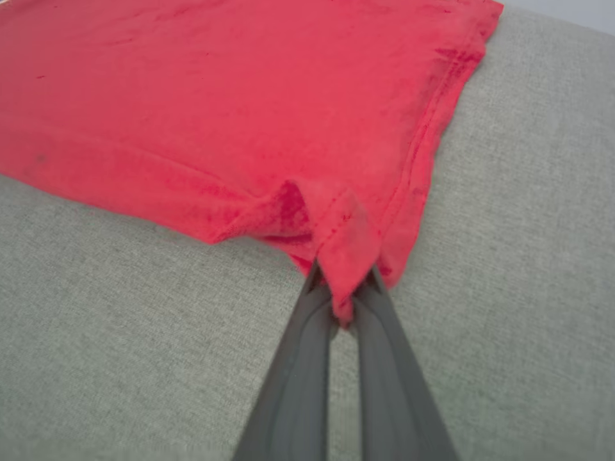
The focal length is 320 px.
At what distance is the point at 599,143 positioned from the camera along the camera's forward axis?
0.596ft

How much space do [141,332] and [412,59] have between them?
0.23 meters

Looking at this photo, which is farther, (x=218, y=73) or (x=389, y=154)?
(x=218, y=73)

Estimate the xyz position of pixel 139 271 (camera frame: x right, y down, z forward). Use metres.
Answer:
(-0.090, 0.022, 0.178)

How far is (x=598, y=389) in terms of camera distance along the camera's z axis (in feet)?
0.42

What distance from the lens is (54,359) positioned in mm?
170

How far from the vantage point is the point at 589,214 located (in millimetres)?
161

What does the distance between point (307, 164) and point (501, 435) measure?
0.541 feet

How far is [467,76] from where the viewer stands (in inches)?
8.23

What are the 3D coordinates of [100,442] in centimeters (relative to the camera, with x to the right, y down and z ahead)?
(-9.7, 10.0, 15.3)

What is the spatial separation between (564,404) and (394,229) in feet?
0.37

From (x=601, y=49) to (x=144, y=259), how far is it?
37.6 centimetres

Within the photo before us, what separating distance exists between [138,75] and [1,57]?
126 millimetres

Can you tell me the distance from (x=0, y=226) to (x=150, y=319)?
123 mm

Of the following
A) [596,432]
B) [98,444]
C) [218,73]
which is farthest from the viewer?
[218,73]

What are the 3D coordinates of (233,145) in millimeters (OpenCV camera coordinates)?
(-45, -52, 196)

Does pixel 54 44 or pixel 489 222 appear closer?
pixel 489 222

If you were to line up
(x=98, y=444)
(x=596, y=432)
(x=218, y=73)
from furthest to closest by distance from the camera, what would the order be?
(x=218, y=73) > (x=98, y=444) > (x=596, y=432)

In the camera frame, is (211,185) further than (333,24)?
No

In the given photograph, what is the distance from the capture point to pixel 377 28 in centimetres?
22.6

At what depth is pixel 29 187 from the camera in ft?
0.69

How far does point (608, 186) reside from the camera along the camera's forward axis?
0.17 metres

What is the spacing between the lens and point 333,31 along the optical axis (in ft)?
0.75
